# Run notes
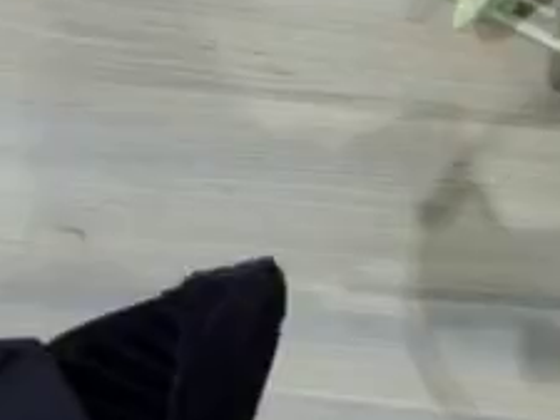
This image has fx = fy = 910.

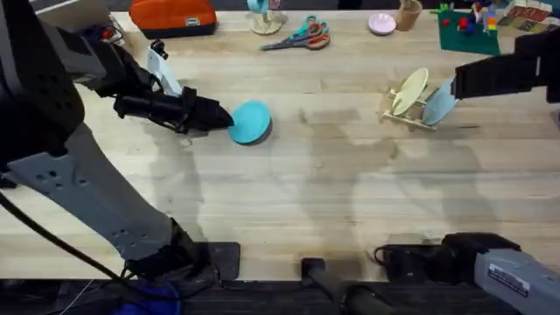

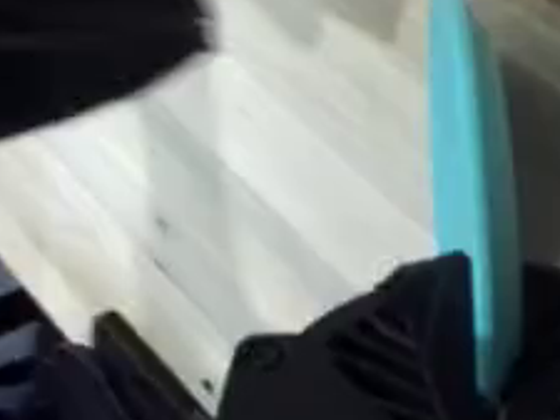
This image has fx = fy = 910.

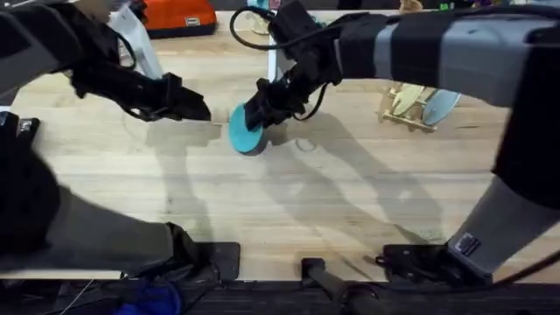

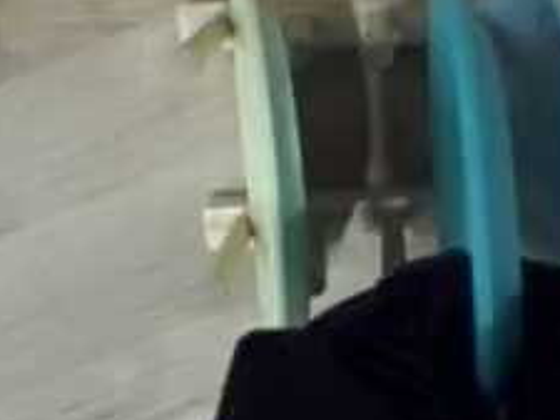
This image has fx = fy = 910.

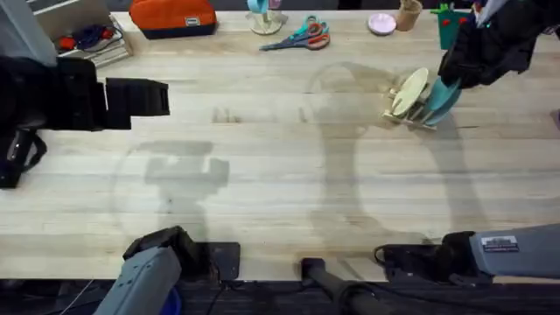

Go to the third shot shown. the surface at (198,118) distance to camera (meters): 0.37
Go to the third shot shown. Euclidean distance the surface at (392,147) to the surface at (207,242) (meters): 0.14
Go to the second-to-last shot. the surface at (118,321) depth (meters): 0.35
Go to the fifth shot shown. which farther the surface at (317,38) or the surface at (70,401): surface at (70,401)
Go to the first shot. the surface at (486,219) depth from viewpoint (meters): 0.43
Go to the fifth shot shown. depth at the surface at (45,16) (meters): 0.32
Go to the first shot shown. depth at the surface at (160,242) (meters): 0.47
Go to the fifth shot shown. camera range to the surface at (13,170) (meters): 0.34
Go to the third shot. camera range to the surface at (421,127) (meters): 0.27
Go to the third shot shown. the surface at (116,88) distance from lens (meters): 0.21
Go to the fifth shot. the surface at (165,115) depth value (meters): 0.33
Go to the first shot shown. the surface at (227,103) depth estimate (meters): 0.46
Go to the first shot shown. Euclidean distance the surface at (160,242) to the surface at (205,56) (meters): 0.09
